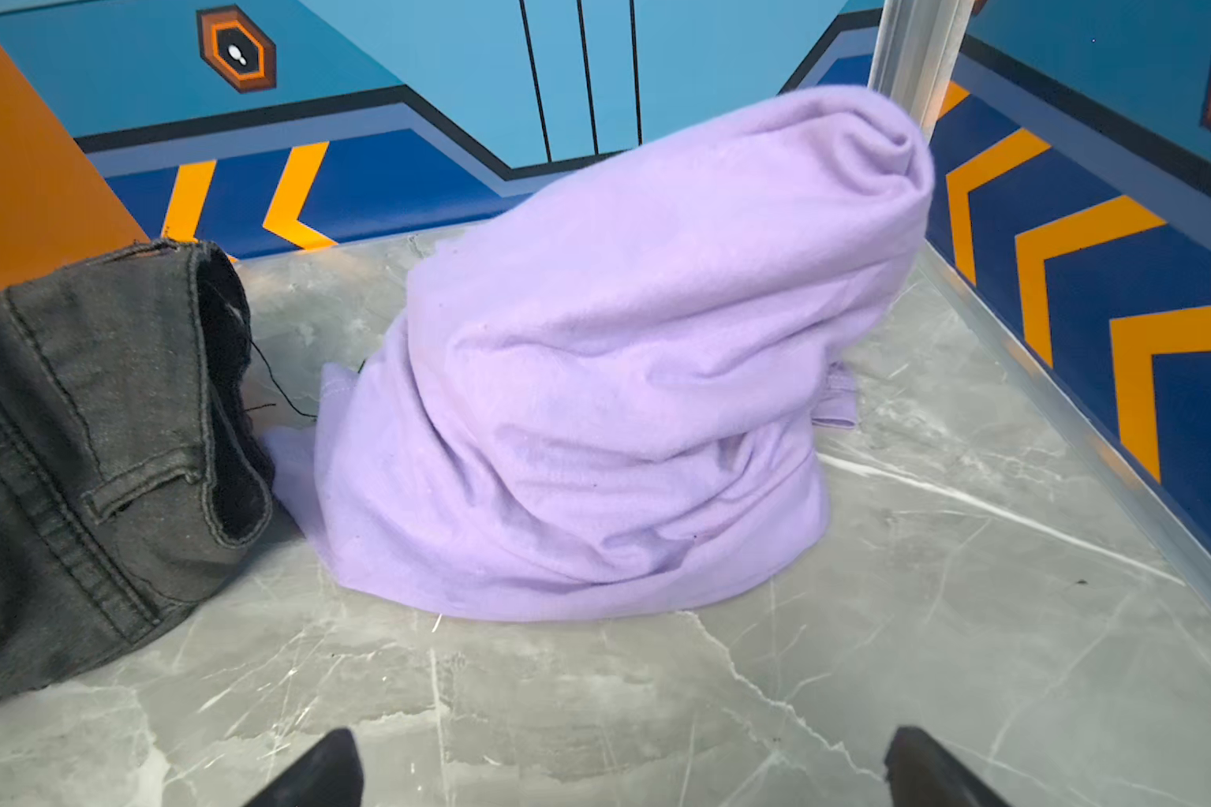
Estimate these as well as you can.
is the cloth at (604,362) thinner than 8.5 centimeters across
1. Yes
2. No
2.

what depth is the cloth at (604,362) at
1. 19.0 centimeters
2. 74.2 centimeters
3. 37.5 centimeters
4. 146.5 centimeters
1.

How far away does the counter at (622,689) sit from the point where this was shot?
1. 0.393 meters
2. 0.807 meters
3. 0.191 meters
3.

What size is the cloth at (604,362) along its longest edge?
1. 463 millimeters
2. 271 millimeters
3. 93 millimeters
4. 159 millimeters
2.

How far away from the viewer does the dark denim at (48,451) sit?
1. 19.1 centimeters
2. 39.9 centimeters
1.

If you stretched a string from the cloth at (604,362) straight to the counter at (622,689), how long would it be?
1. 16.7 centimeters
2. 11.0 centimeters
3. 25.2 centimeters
2.

